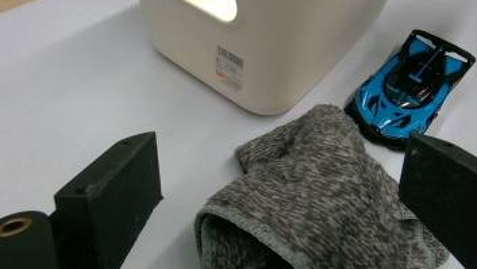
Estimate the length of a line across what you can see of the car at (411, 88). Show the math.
Physical span ≈ 6.9 cm
Endpoints: (384, 63), (437, 113)
Span in the image = √((437 - 384)² + (113 - 63)²) = 73 px
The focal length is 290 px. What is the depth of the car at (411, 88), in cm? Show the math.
Depth = focal length × physical span / span in the image = 290 × 6.9 / 73 = 27.4 cm
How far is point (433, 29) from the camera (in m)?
0.38
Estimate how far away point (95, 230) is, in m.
0.06
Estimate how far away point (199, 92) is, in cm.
27.4
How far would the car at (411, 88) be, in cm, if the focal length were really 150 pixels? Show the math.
Depth = focal length × physical span / span in the image = 150 × 6.9 / 73 = 14.2 cm
